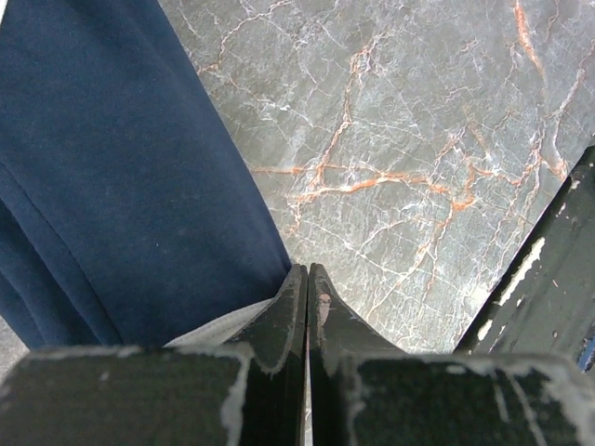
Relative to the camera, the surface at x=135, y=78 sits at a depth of 0.13 m.
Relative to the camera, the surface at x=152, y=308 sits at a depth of 0.13 m.
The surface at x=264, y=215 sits 0.14 m from the camera.
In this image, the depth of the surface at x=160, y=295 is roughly 0.13 m.
